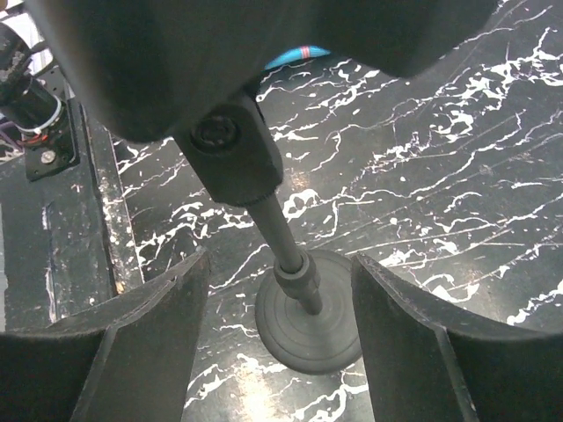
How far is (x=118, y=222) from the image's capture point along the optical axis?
15.62 inches

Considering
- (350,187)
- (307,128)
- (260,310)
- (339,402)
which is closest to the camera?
(339,402)

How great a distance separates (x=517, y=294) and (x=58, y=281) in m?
0.455

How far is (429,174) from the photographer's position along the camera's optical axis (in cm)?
35.4

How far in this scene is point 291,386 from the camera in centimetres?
29.3

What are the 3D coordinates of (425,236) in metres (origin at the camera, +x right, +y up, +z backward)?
(0.136, -0.021, -0.327)

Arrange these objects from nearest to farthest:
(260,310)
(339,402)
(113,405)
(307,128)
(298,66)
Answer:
(113,405)
(339,402)
(260,310)
(307,128)
(298,66)

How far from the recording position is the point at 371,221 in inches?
13.49

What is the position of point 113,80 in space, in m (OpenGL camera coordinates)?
(-0.020, 0.016, -0.041)

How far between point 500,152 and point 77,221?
47.5 cm

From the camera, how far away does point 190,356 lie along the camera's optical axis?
12.1 cm

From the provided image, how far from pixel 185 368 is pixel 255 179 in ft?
0.232

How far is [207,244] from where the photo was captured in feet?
1.188

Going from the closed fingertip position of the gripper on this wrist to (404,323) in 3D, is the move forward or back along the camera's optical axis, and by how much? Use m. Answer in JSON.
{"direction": "back", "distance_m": 0.065}

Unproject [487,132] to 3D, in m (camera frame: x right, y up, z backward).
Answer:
(0.219, 0.087, -0.363)

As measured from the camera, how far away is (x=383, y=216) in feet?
1.123

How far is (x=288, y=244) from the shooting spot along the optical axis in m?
0.153

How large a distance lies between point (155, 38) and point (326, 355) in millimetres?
299

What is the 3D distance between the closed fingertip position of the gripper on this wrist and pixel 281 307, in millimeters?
178

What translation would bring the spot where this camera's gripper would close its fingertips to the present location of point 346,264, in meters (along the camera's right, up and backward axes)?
(0.062, -0.027, -0.174)

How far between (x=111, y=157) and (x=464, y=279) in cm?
42.5

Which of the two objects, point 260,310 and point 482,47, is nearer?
point 260,310

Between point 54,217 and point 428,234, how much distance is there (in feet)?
1.389

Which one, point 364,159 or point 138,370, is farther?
point 364,159

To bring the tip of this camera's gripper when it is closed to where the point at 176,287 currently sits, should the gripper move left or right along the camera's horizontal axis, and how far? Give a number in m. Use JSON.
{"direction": "left", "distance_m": 0.031}

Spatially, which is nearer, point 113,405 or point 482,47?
point 113,405

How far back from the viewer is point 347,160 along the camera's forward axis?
377 mm
